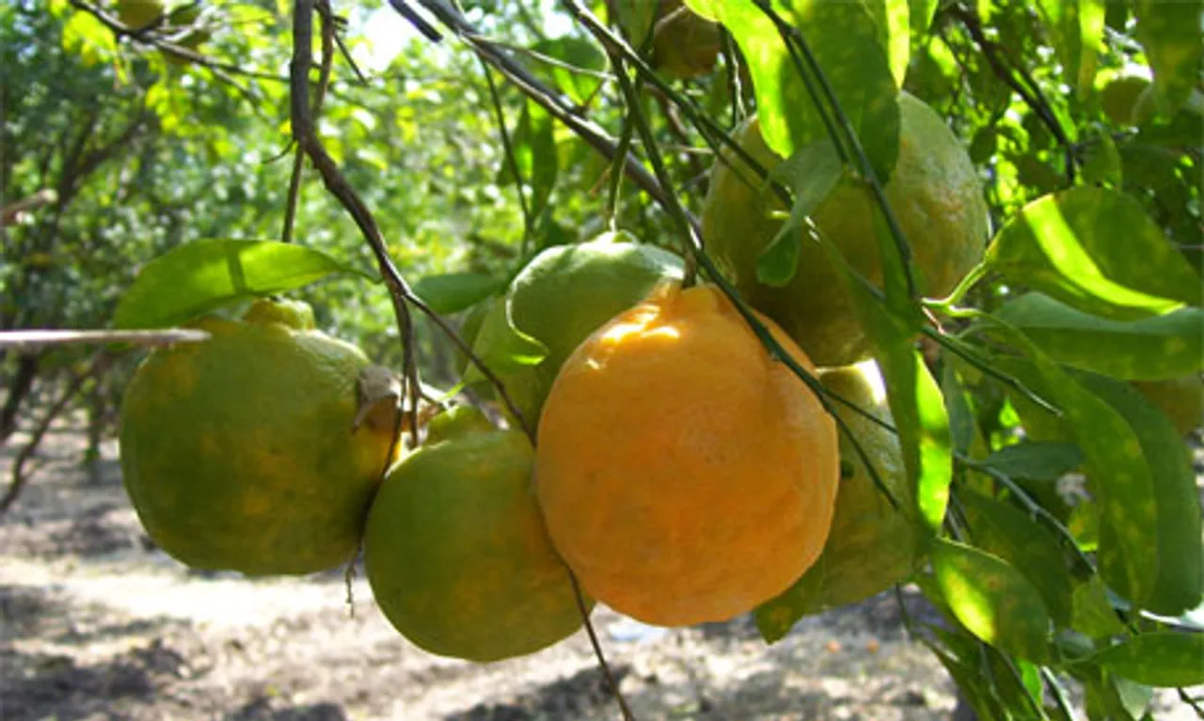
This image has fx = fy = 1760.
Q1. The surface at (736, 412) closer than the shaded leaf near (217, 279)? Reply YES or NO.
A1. YES

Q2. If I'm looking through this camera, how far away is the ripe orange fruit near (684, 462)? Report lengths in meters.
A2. 0.411

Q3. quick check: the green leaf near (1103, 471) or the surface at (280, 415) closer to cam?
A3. green leaf near (1103, 471)

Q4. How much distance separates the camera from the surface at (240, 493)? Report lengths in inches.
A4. 19.1

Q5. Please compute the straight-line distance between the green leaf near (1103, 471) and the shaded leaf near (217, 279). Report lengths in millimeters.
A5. 245

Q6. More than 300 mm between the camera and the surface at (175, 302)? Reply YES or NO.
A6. YES

